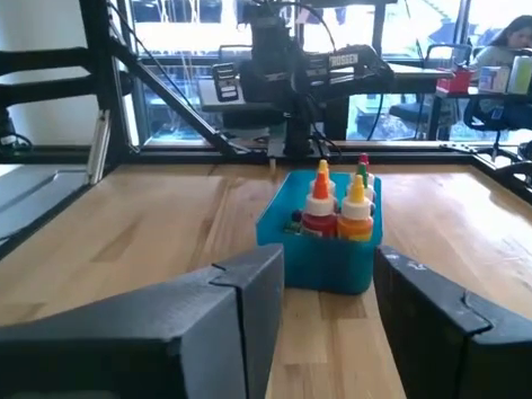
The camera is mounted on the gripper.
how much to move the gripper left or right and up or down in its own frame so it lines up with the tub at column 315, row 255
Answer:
right: 0.2 in and down: 4.8 in
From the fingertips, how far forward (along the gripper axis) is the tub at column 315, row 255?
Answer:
about 8.5 in
